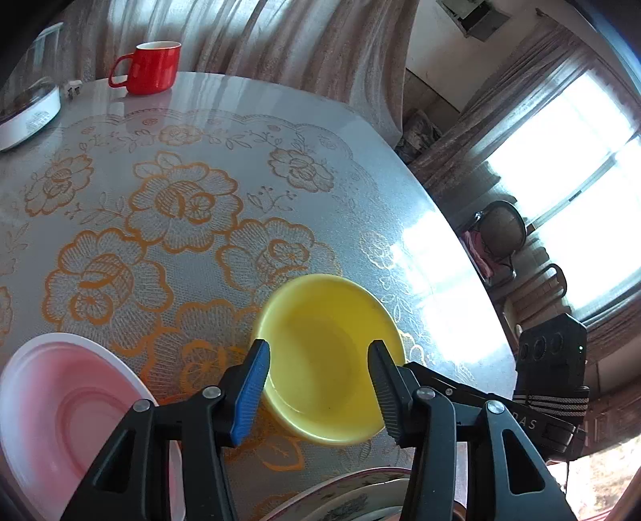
depth at the point at (240, 482):
0.4 ft
the point at (404, 154) depth value:
6.8 ft
line length the point at (404, 154) to the point at (456, 118):
2.4 ft
the point at (333, 438) vs the point at (464, 105) nearer camera:
the point at (333, 438)
nearest to cam (the point at (488, 105)|the point at (456, 118)):
the point at (488, 105)
the point at (348, 222) observed depth:
0.9 ft
